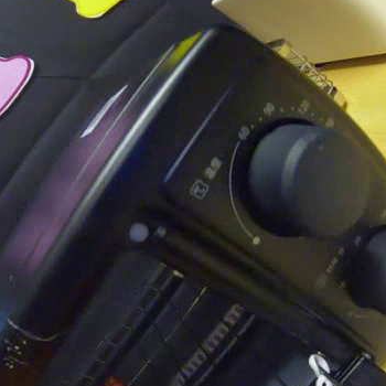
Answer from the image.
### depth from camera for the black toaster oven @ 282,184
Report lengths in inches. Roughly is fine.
Close to 4 inches.

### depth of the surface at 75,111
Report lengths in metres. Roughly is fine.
About 0.58 metres from the camera.

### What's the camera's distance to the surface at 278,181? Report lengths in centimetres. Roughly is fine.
The camera is 9 centimetres from the surface at 278,181.

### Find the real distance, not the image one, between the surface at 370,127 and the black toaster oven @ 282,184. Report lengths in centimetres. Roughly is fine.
26 centimetres or so.

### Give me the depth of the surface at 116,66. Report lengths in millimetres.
Approximately 608 millimetres.

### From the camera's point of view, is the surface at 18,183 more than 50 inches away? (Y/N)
N

